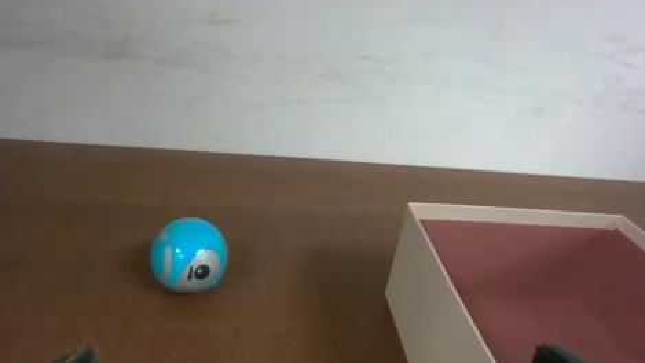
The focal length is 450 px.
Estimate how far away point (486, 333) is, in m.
0.366
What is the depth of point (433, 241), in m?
0.362
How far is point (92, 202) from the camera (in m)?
0.461
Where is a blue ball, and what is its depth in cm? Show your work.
Pixel: (189, 248)
Edge pixels: (151, 255), (227, 255)
Size in the image = 227 - 151 = 76 px
Actual size: about 5.6 cm
Depth = focal length * actual size / size in the image = 450 * 5.6 / 76 = 33.2 cm
